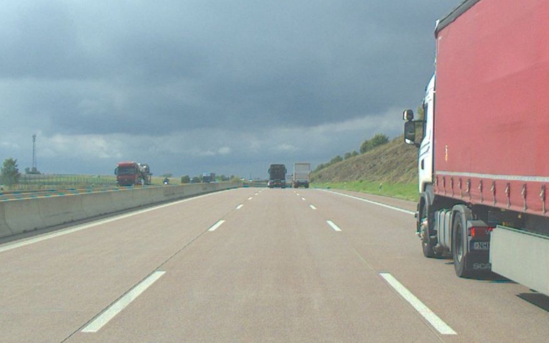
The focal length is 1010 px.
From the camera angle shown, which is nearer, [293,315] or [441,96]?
[293,315]

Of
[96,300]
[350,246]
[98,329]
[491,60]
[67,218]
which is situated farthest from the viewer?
[67,218]

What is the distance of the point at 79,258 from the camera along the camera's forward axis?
714 inches

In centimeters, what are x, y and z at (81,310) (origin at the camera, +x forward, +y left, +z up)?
(1133, 217, -148)

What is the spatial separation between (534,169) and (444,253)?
20.8 ft

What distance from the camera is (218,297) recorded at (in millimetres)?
12402

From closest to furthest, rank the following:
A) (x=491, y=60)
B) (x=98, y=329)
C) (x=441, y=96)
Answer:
(x=98, y=329), (x=491, y=60), (x=441, y=96)

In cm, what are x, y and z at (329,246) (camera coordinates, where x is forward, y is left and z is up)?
(2142, -117, -151)

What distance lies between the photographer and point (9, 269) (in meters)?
16.0

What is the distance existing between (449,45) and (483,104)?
3.27 m

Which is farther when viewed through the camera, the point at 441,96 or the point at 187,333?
the point at 441,96

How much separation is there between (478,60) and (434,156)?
4.32m

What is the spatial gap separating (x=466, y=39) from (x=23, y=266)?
25.9 ft

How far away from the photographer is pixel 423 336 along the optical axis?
31.3ft

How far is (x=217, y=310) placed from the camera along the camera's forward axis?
1127 cm

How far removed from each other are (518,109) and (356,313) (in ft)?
9.96

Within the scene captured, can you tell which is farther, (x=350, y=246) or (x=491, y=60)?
(x=350, y=246)

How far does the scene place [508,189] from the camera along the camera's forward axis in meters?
12.4

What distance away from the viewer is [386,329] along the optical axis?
32.9 feet

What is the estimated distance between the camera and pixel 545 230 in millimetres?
12583

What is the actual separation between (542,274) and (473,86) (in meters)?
4.30

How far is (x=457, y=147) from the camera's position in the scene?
51.2 ft

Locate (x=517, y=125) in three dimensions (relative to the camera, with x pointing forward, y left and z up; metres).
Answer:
(11.94, -2.91, 0.53)
